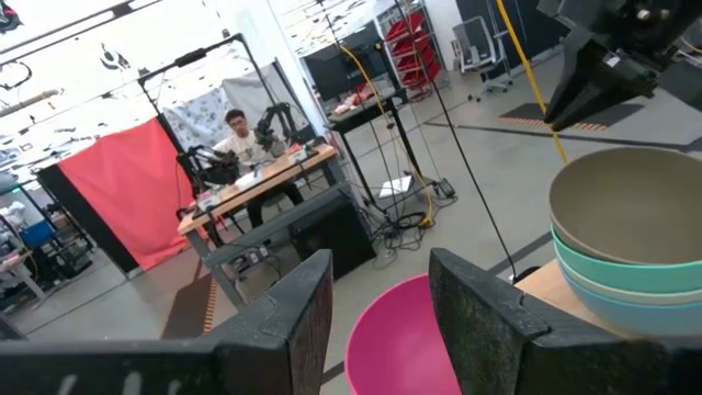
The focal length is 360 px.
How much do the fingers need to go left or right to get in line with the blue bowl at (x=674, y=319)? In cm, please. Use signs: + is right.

27

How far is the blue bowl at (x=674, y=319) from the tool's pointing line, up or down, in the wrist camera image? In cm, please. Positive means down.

15

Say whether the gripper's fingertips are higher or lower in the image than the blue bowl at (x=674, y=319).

higher

